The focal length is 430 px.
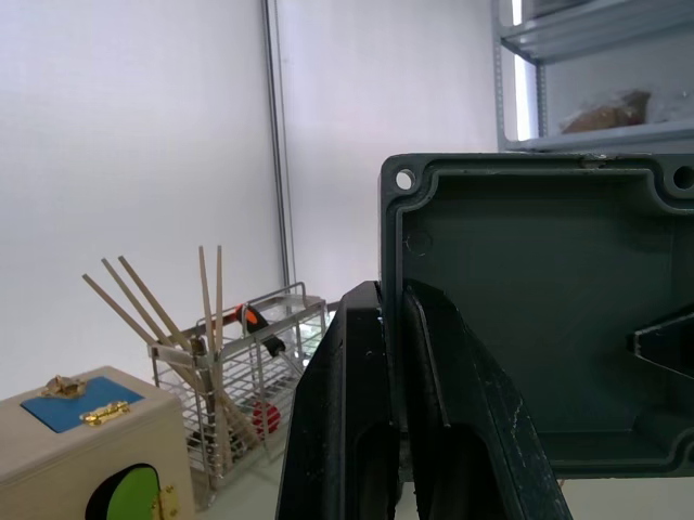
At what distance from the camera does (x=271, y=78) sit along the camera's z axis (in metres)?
0.97

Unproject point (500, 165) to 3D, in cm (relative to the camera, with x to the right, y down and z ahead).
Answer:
(3.2, -1.9, 8.9)

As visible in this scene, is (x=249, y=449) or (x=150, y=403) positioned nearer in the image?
(x=150, y=403)

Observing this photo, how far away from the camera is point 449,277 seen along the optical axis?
4.23 inches

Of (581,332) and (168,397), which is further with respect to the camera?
(168,397)

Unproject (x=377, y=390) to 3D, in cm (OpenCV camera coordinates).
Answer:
(0.4, 1.9, 6.2)

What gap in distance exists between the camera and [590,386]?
0.358 feet

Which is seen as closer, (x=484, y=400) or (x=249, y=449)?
(x=484, y=400)

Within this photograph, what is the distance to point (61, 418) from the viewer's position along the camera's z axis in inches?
11.58

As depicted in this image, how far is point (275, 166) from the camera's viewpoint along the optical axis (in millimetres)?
1007

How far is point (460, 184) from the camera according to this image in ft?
0.32

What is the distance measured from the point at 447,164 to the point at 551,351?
0.06 m

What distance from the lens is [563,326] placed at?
0.11 metres

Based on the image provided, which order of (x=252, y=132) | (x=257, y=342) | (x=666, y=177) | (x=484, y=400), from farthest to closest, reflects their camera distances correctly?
(x=252, y=132) → (x=257, y=342) → (x=666, y=177) → (x=484, y=400)

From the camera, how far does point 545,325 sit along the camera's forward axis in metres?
0.11

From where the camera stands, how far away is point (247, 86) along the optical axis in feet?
3.06

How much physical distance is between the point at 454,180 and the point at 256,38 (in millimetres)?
997

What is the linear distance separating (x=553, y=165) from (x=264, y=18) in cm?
103.5

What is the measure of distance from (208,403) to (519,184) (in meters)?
0.38

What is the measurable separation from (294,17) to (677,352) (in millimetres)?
1088

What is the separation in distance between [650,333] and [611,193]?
35 millimetres

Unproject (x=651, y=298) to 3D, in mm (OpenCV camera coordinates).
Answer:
(77, 10, 108)

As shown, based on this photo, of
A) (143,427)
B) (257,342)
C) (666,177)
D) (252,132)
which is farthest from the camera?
(252,132)
